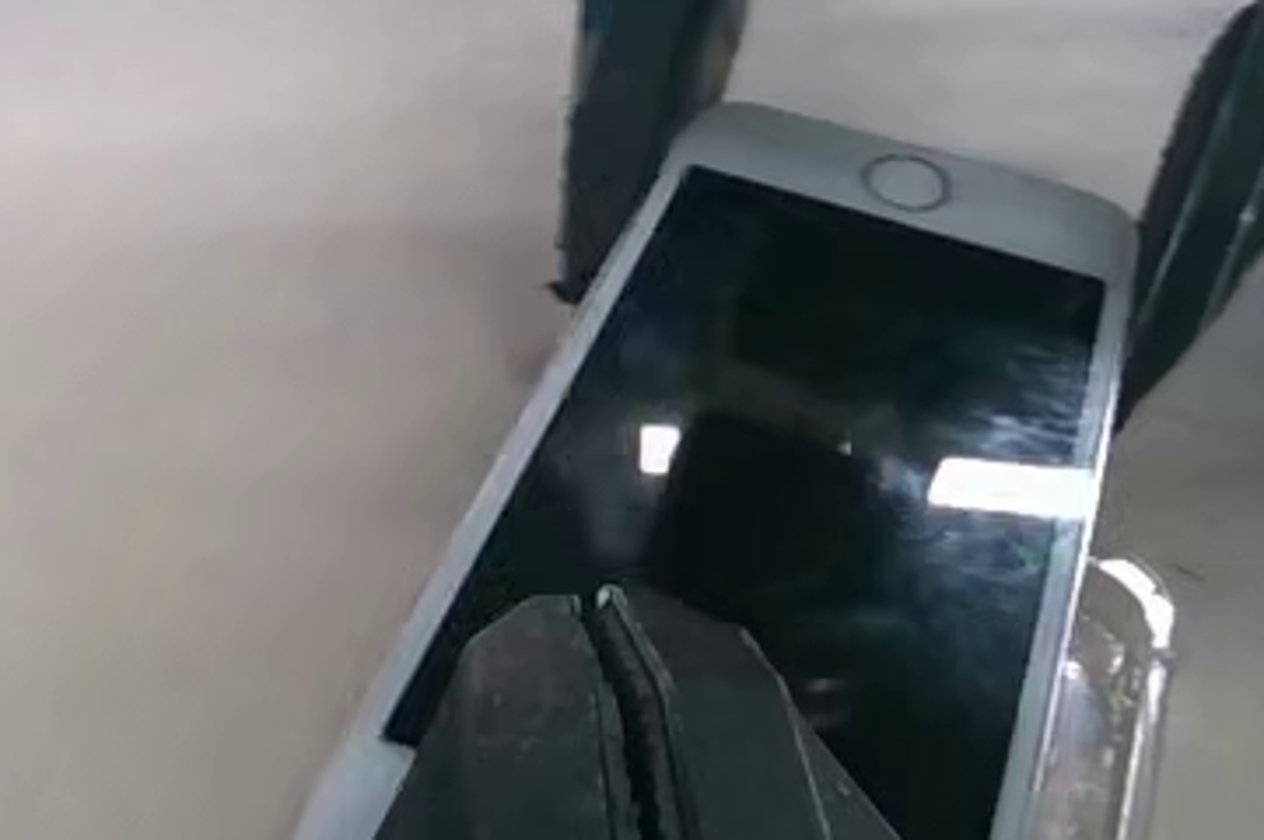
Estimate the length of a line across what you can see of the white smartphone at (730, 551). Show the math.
Real size: about 5.7 cm
Edges: (478, 500), (1068, 621)
Size in pixels = sqrt((1068 - 478)^2 + (621 - 500)^2) = 602 px
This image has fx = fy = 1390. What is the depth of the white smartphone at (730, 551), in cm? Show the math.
Depth = focal length * real size / size in pixels = 1390 * 5.7 / 602 = 13.2 cm
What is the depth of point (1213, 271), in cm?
14.3
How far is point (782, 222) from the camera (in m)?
0.158
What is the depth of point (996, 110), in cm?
21.0
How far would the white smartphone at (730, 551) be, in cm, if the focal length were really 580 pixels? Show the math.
Depth = focal length * real size / size in pixels = 580 * 5.7 / 602 = 5.5 cm
